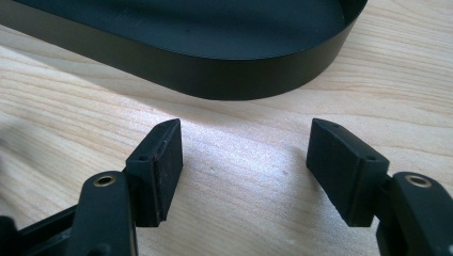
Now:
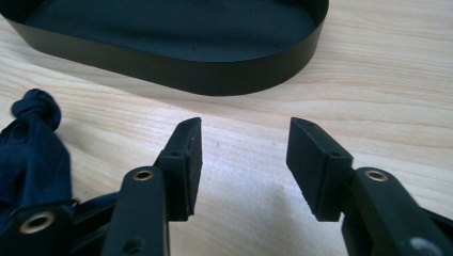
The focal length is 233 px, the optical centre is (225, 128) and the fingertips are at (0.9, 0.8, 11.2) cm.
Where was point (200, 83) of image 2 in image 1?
[193, 82]
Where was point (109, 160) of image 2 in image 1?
[66, 183]
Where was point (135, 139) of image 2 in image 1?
[102, 153]
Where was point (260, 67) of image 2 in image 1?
[274, 69]
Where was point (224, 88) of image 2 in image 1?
[224, 90]
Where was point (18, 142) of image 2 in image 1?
out of view
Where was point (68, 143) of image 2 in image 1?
[12, 154]
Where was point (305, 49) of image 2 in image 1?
[330, 48]
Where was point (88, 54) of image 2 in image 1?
[49, 30]
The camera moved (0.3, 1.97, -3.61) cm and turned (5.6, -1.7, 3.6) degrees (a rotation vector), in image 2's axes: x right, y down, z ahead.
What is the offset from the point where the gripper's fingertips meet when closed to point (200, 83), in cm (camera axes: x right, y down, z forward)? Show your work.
Match in image 1: (193, 82)
Lens distortion: small
Without the rotation = (193, 82) rotated by (-5.6, 1.7, -3.6) degrees = (198, 107)
Shift in y = 107 - 83 = 24 px
Pixels from centre = 107 - 128 = -21 px
Depth = (focal length * move down - pixels from centre * move ahead) / shift = (233 * 1.97 - (-21) * (-3.61)) / 24 = (459.01 - 75.81) / 24 = 383.2 / 24 = 16.0 cm
Right of the camera = (x - centre x) * depth / focal length = (200 - 225) * 16.0 / 233 = -1.7 cm
Down from the camera = (y - centre y) * depth / focal length = (83 - 128) * 16.0 / 233 = -3.1 cm
Offset = (right, down, depth) - fingertips = (-1.7, -3.1, 16.0) - (0.9, 0.8, 11.2) = (-2.6, -3.9, 4.8) cm
Between the fingers? no
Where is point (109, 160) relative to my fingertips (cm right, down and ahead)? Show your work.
Match in image 1: (66, 183)
Lens distortion: small
Without the rotation = (66, 183) rotated by (-5.6, 1.7, -3.6) degrees = (76, 216)
Shift in y = 216 - 160 = 56 px
Pixels from centre = 216 - 128 = 88 px
Depth = (focal length * move down - pixels from centre * move ahead) / shift = (233 * 1.97 - 88 * (-3.61)) / 56 = (459.01 - (-317.68)) / 56 = 776.69 / 56 = 13.9 cm
Right of the camera = (x - centre x) * depth / focal length = (109 - 225) * 13.9 / 233 = -6.9 cm
Down from the camera = (y - centre y) * depth / focal length = (160 - 128) * 13.9 / 233 = 1.9 cm
Offset = (right, down, depth) - fingertips = (-6.9, 1.9, 13.9) - (0.9, 0.8, 11.2) = (-7.8, 1.1, 2.7) cm
Between the fingers? no
